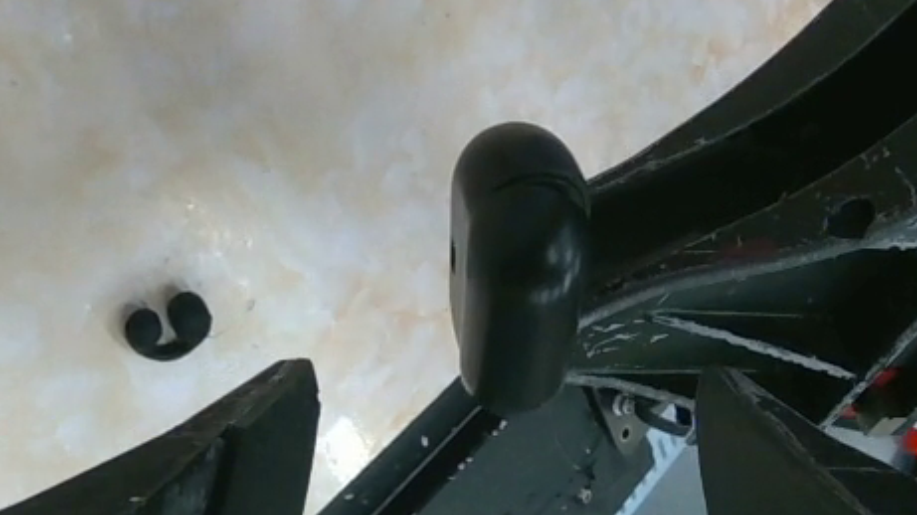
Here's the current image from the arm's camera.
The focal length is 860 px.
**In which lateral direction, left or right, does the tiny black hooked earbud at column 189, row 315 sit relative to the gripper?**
left

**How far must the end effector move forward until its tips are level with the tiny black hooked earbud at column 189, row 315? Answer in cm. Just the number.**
9.1

